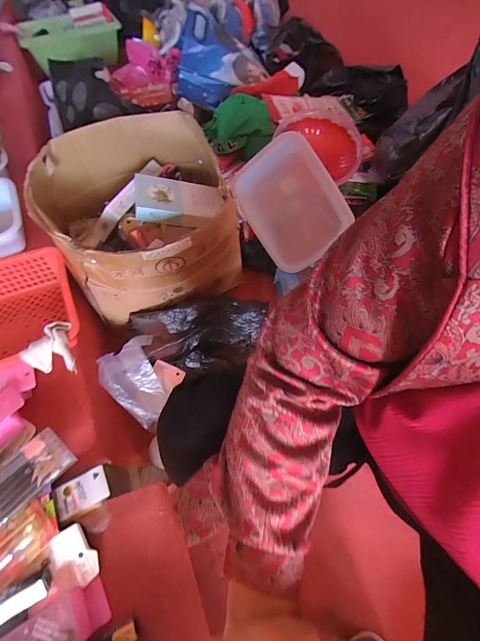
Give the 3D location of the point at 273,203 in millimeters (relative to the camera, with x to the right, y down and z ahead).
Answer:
(89, -310, 824)

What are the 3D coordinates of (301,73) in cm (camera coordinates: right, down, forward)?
(19.6, -78.6, 98.8)

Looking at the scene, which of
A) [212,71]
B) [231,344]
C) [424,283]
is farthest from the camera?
[212,71]

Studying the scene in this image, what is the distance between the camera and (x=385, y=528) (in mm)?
619

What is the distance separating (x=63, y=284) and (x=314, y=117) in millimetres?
798

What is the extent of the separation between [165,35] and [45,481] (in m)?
1.783

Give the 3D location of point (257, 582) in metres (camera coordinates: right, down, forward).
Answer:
(0.012, 0.181, 0.216)

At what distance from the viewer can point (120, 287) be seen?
2.083 ft

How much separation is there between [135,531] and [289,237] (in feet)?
2.407

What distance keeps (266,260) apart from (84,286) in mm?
460

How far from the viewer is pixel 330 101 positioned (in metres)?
1.054

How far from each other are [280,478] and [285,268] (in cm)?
63.4

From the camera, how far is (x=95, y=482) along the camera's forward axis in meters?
0.483

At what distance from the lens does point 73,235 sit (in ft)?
2.543

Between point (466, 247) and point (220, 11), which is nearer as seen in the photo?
point (466, 247)

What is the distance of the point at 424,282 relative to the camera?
0.161 m

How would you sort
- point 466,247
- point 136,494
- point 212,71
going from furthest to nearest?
point 212,71 → point 136,494 → point 466,247

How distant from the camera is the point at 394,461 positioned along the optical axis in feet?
0.813

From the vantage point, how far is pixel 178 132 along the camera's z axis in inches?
28.29

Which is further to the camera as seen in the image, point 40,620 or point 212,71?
point 212,71

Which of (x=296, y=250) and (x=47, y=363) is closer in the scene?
(x=47, y=363)

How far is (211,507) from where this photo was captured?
0.766 ft

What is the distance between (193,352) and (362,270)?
596 mm
